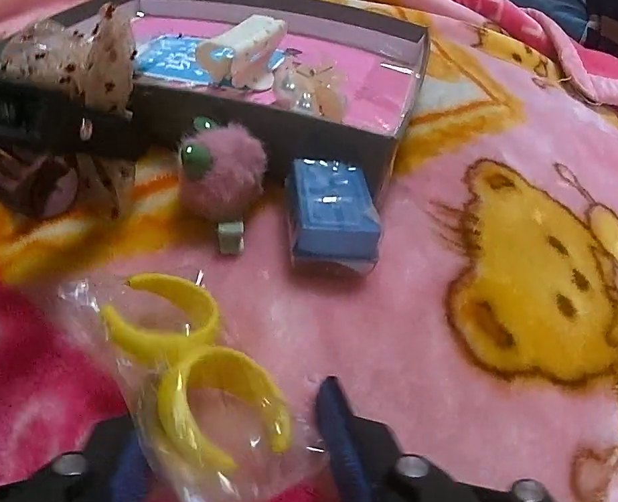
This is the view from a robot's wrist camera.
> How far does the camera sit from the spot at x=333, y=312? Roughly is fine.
approximately 145 mm
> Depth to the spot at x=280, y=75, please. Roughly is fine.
approximately 225 mm
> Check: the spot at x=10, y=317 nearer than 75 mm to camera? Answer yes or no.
no
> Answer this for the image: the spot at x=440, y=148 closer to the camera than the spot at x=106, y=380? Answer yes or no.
no
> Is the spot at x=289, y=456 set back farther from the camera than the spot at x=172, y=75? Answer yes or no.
no
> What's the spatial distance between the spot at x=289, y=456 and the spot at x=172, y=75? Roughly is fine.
approximately 252 mm
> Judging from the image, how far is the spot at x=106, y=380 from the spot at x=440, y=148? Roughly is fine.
approximately 221 mm
